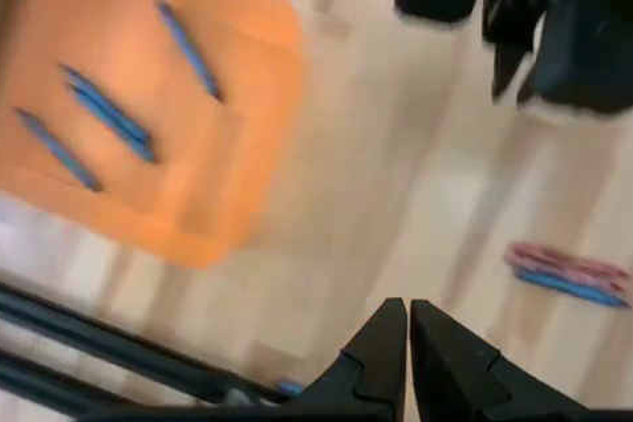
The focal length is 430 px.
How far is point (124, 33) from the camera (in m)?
0.34
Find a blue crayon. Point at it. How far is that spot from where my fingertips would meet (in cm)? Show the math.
Where the fingertips would meet: pixel (410, 318), depth ≈ 11.0 cm
Blue crayon: pixel (31, 121), depth ≈ 34.0 cm
Ahead = object depth − fingertip depth = 34.0 − 11.0 = 23.0 cm
Right of the fingertips ≈ -28.1 cm
Down from the fingertips ≈ -11.6 cm
Straight-line distance = √(ahead² + right² + down²) = √(23.0² + (-28.1)² + (-11.6)²) = 38.1 cm
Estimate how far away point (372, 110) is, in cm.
33.5
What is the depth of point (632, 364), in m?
0.34
